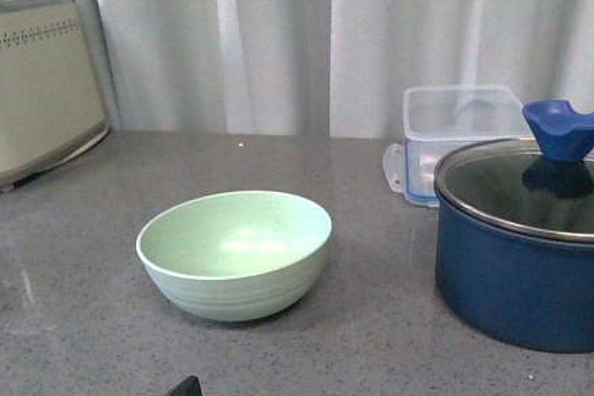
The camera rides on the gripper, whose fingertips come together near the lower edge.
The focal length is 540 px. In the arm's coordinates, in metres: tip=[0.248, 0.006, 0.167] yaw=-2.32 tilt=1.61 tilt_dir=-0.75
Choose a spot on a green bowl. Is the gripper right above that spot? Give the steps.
Green bowl: at (235, 257)
Going straight down, the gripper lands: below the picture
Gap right in the picture ≈ -0.120 m
Gap up in the picture ≈ 0.311 m
Picture right, in the arm's axes = (cos(yaw), sin(yaw)) = (cos(-2.32), sin(-2.32)) = (-0.681, -0.732)
Picture up, in the arm's axes = (-sin(yaw), cos(yaw)) = (0.732, -0.681)
Move = gap right * picture right + gap up * picture up = -0.120 * (-0.681, -0.732) + 0.311 * (0.732, -0.681) = (0.309, -0.124) m
Goal = tip + move = (0.248, 0.006) + (0.309, -0.124) = (0.557, -0.118) m
Length of the move = sqrt(0.309^2 + (-0.124)^2) = 0.333 m
Lined up (within 0.02 m)? 0.333 >= 0.02, so no
